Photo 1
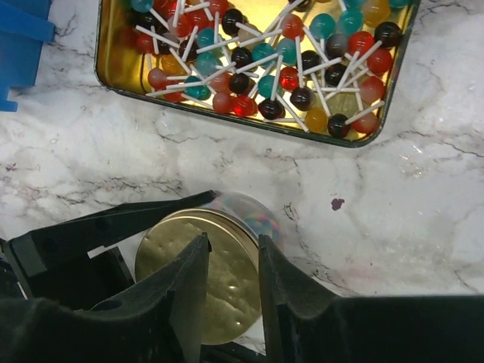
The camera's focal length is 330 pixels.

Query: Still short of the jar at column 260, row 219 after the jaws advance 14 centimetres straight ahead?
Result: No
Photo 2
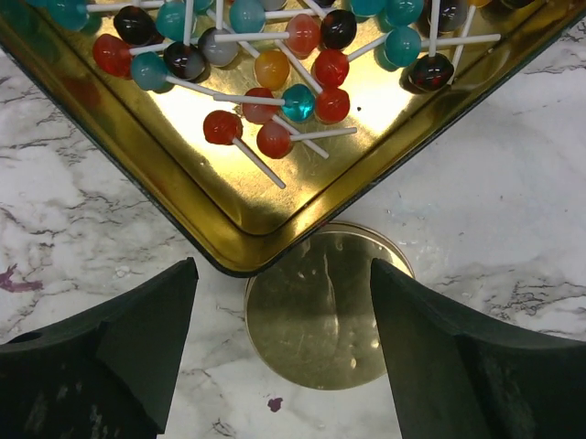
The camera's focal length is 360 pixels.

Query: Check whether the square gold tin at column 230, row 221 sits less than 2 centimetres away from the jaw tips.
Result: No
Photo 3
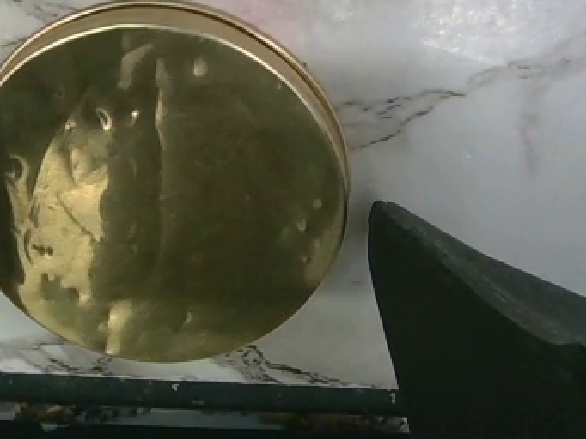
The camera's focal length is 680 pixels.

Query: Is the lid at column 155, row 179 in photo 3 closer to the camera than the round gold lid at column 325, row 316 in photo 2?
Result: Yes
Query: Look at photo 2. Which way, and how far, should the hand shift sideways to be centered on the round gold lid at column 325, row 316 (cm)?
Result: 2.0 right
